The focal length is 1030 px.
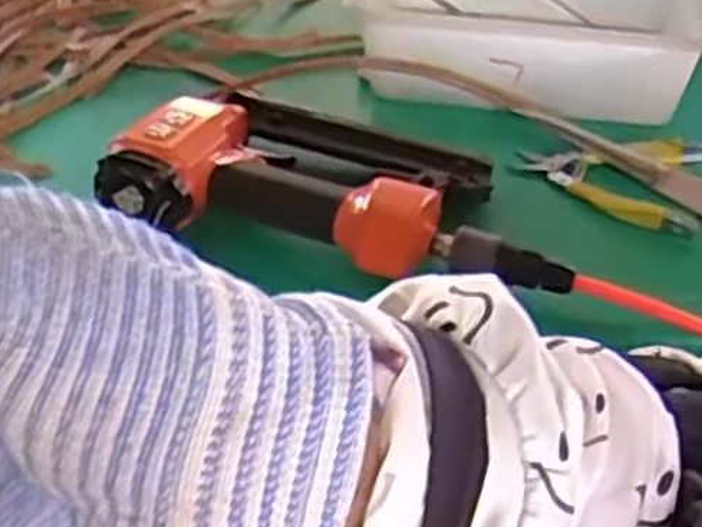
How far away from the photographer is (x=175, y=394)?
6.07 inches

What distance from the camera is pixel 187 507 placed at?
161 millimetres

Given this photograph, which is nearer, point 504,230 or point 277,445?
point 277,445

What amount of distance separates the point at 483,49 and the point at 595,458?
1.925 feet

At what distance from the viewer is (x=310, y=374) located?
0.570ft

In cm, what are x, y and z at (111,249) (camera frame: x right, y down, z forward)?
(-3.6, -0.2, 15.8)

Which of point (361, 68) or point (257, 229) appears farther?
point (361, 68)

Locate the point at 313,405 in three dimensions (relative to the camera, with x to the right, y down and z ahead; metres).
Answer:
(-0.006, 0.024, 0.172)

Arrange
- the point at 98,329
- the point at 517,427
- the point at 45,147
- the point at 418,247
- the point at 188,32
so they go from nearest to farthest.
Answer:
the point at 98,329 → the point at 517,427 → the point at 418,247 → the point at 45,147 → the point at 188,32

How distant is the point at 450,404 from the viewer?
0.655 ft

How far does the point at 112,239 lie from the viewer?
0.160m

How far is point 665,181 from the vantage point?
27.91 inches

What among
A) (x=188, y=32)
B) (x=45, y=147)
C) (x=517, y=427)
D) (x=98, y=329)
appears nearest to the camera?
(x=98, y=329)

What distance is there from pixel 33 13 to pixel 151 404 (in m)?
0.833

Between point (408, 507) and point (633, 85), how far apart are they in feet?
2.086

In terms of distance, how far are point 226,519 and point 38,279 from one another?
49mm

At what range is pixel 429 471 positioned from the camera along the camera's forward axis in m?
0.188

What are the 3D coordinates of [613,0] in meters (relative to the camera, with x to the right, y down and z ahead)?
(0.211, -0.210, 0.838)

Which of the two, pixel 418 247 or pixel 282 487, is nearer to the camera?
pixel 282 487

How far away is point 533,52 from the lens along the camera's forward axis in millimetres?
760

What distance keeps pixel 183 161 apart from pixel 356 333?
18.74 inches

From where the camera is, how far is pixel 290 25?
0.963m
